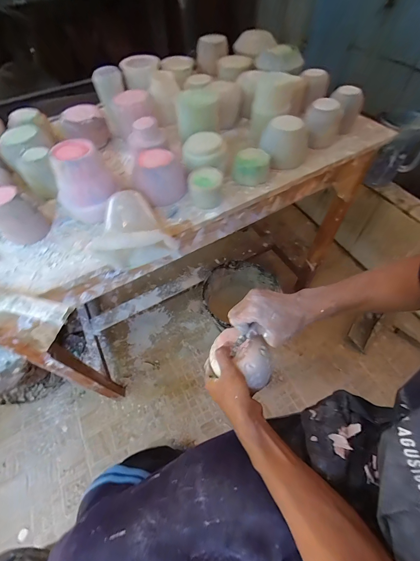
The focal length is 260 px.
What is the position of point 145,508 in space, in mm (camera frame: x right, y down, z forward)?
(-75, 266, 300)

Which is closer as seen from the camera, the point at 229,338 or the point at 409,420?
the point at 409,420

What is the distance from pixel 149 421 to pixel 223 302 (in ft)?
1.867

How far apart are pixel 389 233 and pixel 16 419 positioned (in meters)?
1.633

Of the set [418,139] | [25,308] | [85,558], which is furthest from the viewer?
[418,139]

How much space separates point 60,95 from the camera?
1.080 meters

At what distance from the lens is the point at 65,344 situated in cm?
114.8

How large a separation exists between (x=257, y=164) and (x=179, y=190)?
0.163 metres

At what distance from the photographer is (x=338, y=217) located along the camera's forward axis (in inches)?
32.18

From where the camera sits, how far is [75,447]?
36.52 inches

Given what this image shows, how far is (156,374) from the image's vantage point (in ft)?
3.474

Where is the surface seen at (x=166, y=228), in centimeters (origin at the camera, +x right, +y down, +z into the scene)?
(-8.1, -9.7, 47.8)

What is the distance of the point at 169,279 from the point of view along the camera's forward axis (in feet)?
4.356

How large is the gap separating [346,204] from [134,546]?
2.862 ft

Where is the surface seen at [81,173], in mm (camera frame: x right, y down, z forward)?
(-218, -183, 437)

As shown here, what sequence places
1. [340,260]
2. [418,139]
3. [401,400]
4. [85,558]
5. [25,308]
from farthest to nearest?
[340,260]
[418,139]
[25,308]
[401,400]
[85,558]

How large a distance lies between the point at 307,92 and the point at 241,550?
890mm

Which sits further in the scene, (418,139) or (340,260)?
(340,260)

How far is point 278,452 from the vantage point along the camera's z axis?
0.333 meters

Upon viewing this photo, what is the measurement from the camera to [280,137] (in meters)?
0.528

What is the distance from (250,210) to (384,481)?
49.0 cm

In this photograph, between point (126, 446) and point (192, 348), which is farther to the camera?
point (192, 348)

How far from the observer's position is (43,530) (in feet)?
2.695
